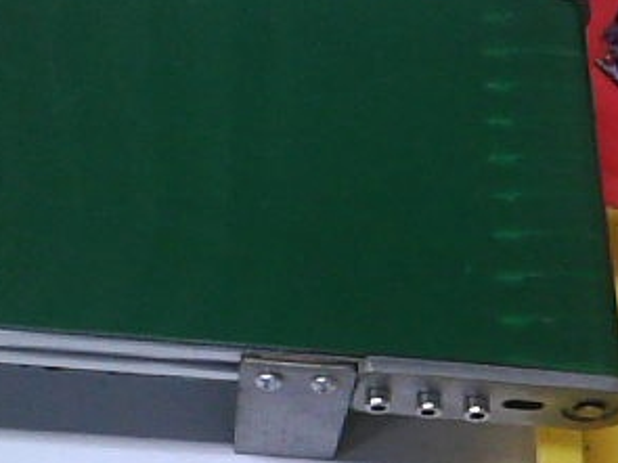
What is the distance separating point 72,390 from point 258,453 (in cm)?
6.5

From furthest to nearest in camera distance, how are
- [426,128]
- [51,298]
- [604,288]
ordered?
[426,128] > [604,288] > [51,298]

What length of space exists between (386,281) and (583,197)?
2.82 inches

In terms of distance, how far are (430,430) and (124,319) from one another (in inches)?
4.75

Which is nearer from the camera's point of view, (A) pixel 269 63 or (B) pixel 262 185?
(B) pixel 262 185

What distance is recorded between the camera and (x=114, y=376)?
11.40 inches

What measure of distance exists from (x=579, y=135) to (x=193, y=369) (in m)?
0.15

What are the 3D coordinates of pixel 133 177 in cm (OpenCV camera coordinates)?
(-5.2, -1.6, 30.8)

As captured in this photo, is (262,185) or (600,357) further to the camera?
(262,185)

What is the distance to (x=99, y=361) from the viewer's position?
0.28 metres

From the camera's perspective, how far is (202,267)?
11.55 inches

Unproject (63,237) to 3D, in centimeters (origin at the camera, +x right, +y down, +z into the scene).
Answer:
(-7.0, 0.2, 29.4)

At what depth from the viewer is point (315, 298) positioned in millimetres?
291

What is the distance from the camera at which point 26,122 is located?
12.38 inches

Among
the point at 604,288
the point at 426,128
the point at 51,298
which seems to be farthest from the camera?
the point at 426,128

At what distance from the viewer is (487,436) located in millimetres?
348

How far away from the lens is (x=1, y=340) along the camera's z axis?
0.912 feet

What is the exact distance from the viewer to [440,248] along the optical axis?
305mm

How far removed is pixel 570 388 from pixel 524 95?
105mm

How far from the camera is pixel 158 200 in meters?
0.30

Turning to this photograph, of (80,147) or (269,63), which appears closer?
(80,147)

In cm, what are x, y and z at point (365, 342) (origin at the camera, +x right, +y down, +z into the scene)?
(1.6, 3.1, 28.6)

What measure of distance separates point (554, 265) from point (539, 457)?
0.206ft
